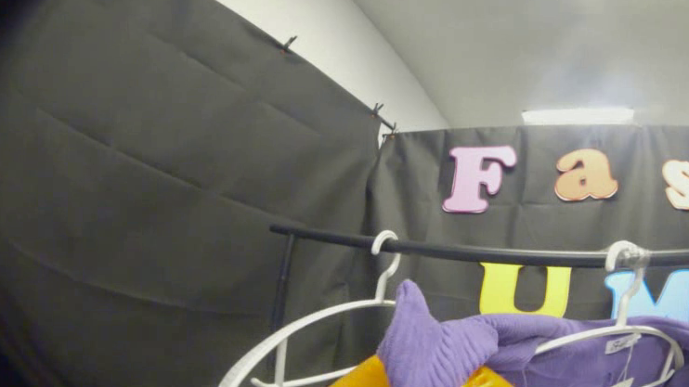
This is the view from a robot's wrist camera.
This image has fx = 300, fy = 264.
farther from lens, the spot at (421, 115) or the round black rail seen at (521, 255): the spot at (421, 115)
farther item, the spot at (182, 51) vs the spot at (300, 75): the spot at (300, 75)
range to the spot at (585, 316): 577 millimeters
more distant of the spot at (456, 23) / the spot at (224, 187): the spot at (456, 23)
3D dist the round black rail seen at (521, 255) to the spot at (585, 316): 696 millimeters
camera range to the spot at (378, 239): 339 millimeters
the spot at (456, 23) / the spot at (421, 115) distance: 962 millimeters
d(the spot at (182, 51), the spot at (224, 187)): 517 millimeters
